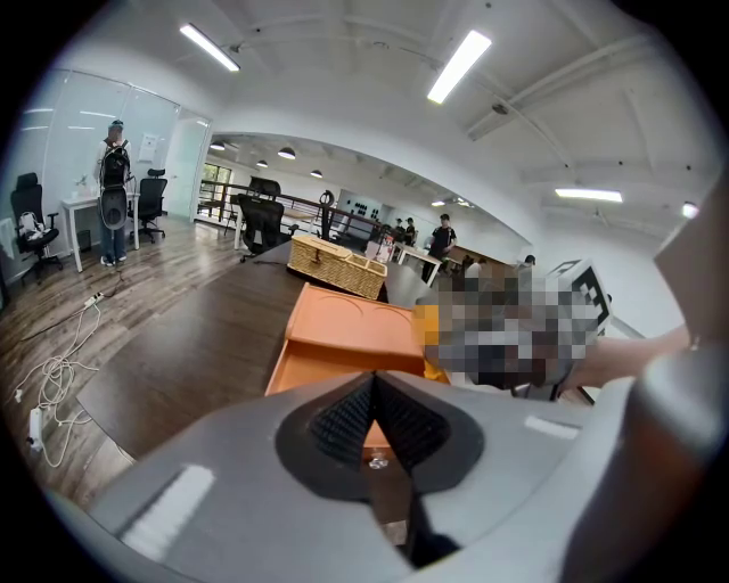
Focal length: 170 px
<question>How far off is the surface at (x=390, y=342) from whoever took this picture, in m?</question>
<answer>The surface at (x=390, y=342) lies at roughly 0.26m from the camera.</answer>
<question>Estimate the camera's range to the surface at (x=386, y=171). I need it in m.</question>
<answer>The depth of the surface at (x=386, y=171) is 3.56m.</answer>
<question>What depth does the camera see the surface at (x=324, y=330) at, in m?</question>
<answer>The image puts the surface at (x=324, y=330) at a depth of 0.24m.</answer>
<question>Depth estimate for the surface at (x=262, y=206), please. I need it in m.</question>
<answer>From the lens, the surface at (x=262, y=206) is about 1.38m away.</answer>
<question>How far is the surface at (x=386, y=171) to the surface at (x=262, y=206), in m?</question>
<answer>As the crow flies, the surface at (x=386, y=171) to the surface at (x=262, y=206) is 3.34m.</answer>
<question>How far is the surface at (x=324, y=330) from the surface at (x=390, y=342), in m?</question>
<answer>The actual distance between the surface at (x=324, y=330) and the surface at (x=390, y=342) is close to 0.10m.</answer>
<question>How much more distant from the viewpoint is the surface at (x=378, y=185) than the surface at (x=467, y=156), in m?</question>
<answer>The depth gap between the surface at (x=467, y=156) and the farther surface at (x=378, y=185) is 1.44m.</answer>
<question>please estimate depth for the surface at (x=408, y=148)
I need it in m.</question>
<answer>In camera coordinates, the surface at (x=408, y=148) has a depth of 2.32m.</answer>
